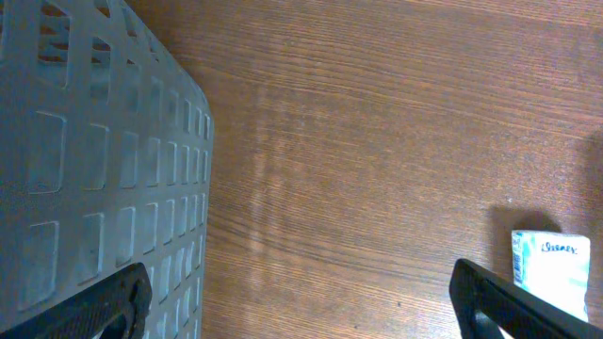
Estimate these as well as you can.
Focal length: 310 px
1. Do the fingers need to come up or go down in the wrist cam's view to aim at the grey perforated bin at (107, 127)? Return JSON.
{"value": "up"}
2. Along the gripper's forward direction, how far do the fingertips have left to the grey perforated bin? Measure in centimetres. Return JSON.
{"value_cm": 6.0}
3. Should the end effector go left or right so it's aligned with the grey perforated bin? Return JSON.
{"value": "left"}
